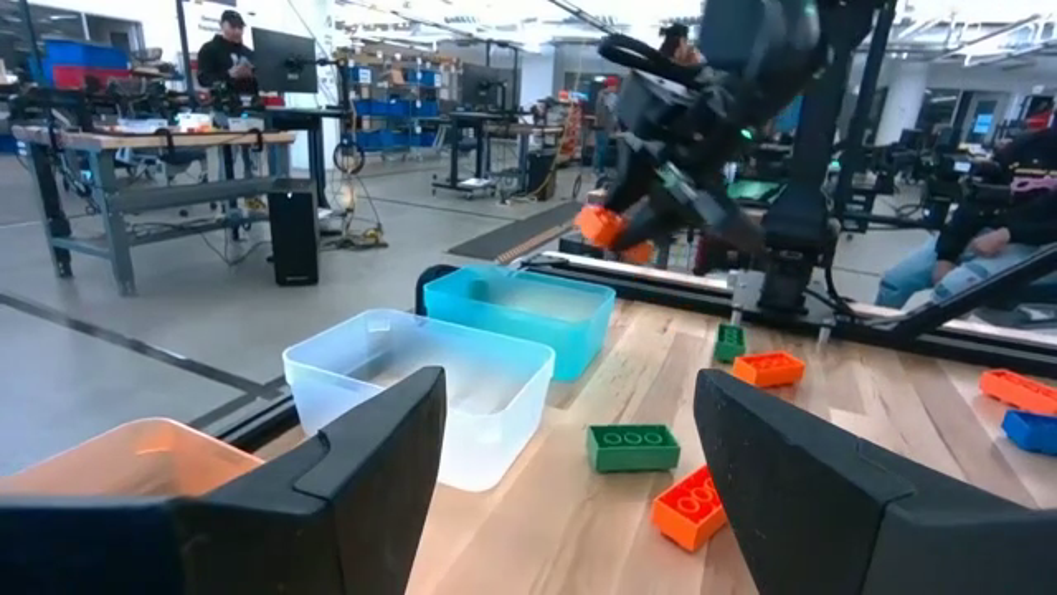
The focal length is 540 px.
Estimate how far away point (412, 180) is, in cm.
522.0
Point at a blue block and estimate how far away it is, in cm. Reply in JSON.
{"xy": [1029, 428], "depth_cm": 45.2}
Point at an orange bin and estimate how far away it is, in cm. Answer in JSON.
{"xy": [152, 456], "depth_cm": 31.3}
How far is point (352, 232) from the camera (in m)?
3.957
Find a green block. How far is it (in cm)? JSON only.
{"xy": [625, 447], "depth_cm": 39.1}
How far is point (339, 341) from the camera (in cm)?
45.5
